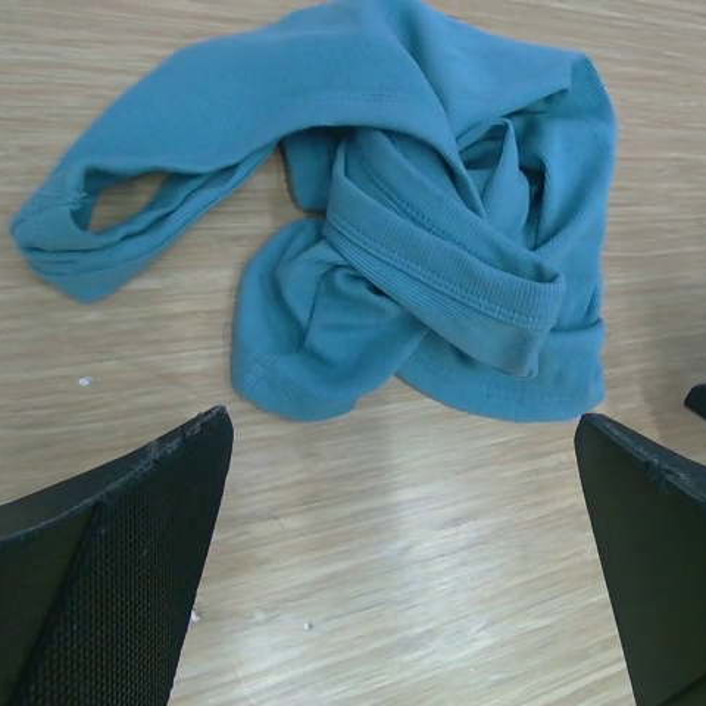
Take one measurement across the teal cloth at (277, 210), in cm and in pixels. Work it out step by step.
Physical size ≈ 24.3 cm
Edges: (21, 210), (606, 210)
Size in pixels = 606 − 21 = 585 px
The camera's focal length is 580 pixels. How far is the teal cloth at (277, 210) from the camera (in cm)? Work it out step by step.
Depth = focal length × physical size / size in pixels = 580 × 24.3 / 585 = 24.1 cm
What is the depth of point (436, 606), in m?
0.262
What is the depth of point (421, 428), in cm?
27.8
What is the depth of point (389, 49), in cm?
24.6
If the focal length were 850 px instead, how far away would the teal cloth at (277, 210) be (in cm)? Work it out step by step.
Depth = focal length × physical size / size in pixels = 850 × 24.3 / 585 = 35.3 cm
